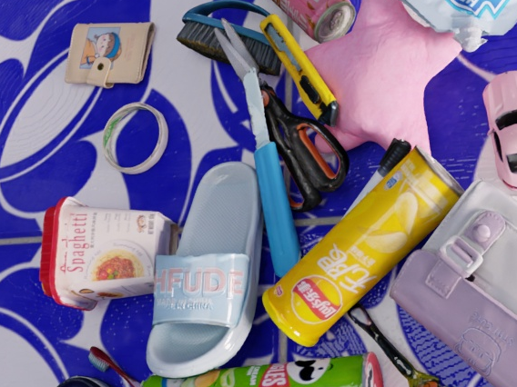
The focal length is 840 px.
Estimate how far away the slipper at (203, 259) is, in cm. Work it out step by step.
Edge pixels: (221, 163), (197, 375)
Real size parallel to the image plane ≈ 21.8 cm
Size in pixels = sqrt((221 - 197)^2 + (375 - 163)^2) = 213 px
Depth = focal length * real size / size in pixels = 840 * 21.8 / 213 = 86.0 cm
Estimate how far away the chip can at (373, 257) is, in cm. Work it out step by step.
Edge pixels: (279, 329), (444, 168)
Real size parallel to the image plane ≈ 22.1 cm
Size in pixels = sqrt((444 - 279)^2 + (329 - 168)^2) = 231 px
Depth = focal length * real size / size in pixels = 840 * 22.1 / 231 = 80.4 cm
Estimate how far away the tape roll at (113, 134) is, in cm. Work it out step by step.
Edge pixels: (135, 102), (134, 174)
Real size parallel to the image plane ≈ 8.6 cm
Size in pixels = sqrt((135 - 134)^2 + (174 - 102)^2) = 72 px
Depth = focal length * real size / size in pixels = 840 * 8.6 / 72 = 100.3 cm
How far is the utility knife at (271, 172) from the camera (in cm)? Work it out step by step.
Edge pixels: (248, 70), (289, 270)
Real size parallel to the image plane ≈ 21.1 cm
Size in pixels = sqrt((289 - 248)^2 + (270 - 70)^2) = 204 px
Depth = focal length * real size / size in pixels = 840 * 21.1 / 204 = 86.9 cm
